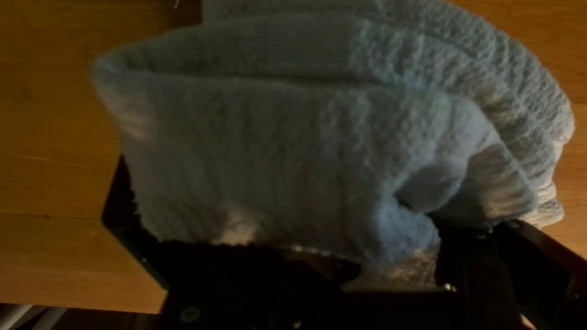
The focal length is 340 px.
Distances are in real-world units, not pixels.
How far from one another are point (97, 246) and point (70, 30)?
0.734 ft

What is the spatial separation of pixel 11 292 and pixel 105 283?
0.129 meters

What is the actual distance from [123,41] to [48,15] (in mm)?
51

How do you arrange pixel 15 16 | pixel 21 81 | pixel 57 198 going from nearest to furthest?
1. pixel 15 16
2. pixel 21 81
3. pixel 57 198

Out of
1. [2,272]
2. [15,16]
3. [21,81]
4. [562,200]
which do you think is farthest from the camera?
[2,272]

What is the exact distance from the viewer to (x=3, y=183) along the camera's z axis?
319 mm

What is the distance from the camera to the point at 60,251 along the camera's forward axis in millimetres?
367

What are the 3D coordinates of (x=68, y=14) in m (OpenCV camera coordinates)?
(-0.157, -0.106, 0.233)

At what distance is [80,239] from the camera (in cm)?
35.5

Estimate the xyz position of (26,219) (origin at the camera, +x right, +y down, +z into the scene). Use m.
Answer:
(-0.273, 0.054, 0.343)

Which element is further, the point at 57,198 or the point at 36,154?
the point at 57,198

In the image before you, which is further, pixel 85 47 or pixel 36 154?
pixel 36 154

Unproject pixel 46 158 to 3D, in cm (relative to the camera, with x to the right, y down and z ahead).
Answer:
(-22.2, -0.8, 30.0)

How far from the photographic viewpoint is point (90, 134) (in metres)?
0.285

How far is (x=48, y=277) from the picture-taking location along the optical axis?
0.392 metres

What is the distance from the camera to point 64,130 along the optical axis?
284 mm

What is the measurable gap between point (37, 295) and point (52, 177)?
0.199 m

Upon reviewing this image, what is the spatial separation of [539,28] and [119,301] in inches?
19.34

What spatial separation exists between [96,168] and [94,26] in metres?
0.127

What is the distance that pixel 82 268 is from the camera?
0.380m

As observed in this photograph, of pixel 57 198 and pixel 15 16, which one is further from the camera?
pixel 57 198

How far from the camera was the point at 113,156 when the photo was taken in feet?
0.968

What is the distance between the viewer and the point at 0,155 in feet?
0.988
